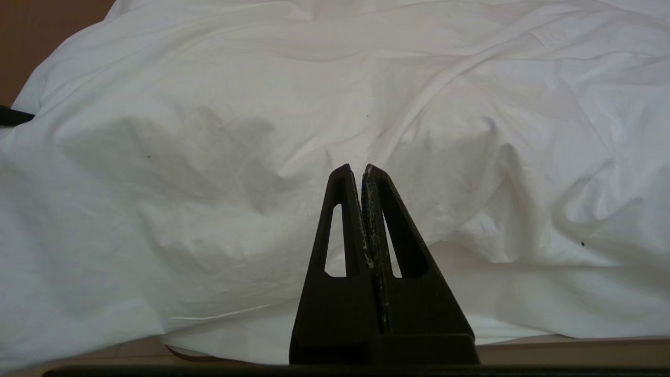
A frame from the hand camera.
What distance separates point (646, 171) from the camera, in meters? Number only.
0.288

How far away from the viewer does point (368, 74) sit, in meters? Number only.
0.338

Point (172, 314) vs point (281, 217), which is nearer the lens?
point (281, 217)

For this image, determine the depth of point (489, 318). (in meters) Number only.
0.392

